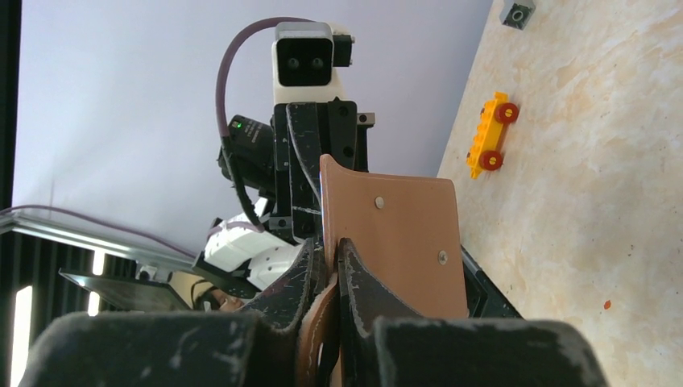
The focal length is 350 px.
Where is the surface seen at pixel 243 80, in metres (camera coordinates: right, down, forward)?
(-0.209, -0.246, 0.740)

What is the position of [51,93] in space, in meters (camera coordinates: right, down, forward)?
(-0.631, -0.222, 0.748)

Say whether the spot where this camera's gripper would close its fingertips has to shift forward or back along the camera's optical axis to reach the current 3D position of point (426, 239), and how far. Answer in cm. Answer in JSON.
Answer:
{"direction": "forward", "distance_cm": 2.1}

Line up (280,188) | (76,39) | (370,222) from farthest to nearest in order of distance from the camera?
1. (76,39)
2. (280,188)
3. (370,222)

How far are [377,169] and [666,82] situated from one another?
1.837 feet

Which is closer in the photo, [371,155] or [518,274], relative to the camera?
[518,274]

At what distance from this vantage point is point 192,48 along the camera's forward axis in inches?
28.48

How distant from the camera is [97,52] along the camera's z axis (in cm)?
72.6

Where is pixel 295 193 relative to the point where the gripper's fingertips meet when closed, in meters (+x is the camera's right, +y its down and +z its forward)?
(-0.030, -0.023, 0.109)

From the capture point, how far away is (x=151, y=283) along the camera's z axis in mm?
702

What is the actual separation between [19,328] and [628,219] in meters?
3.170

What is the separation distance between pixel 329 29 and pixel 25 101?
85.1cm

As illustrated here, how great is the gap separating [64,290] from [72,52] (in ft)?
8.629

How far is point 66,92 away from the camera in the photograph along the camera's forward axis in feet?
2.452

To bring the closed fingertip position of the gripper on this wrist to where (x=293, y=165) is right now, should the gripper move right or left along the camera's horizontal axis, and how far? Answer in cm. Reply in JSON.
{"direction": "left", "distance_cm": 3.1}

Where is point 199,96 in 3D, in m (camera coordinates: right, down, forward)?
(-0.307, -0.215, 0.748)

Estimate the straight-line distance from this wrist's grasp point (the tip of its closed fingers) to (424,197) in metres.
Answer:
0.056

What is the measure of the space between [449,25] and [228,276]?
64.1 centimetres

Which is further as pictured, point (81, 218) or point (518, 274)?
point (81, 218)

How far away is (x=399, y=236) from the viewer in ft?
0.536

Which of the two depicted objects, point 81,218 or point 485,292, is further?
point 81,218

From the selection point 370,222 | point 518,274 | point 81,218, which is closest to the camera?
point 370,222

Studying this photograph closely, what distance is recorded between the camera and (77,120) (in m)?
0.762

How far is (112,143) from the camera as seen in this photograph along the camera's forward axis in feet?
2.542

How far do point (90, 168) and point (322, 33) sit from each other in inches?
30.82

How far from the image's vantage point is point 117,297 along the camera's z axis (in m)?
0.756

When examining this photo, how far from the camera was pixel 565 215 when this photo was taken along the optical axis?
316mm
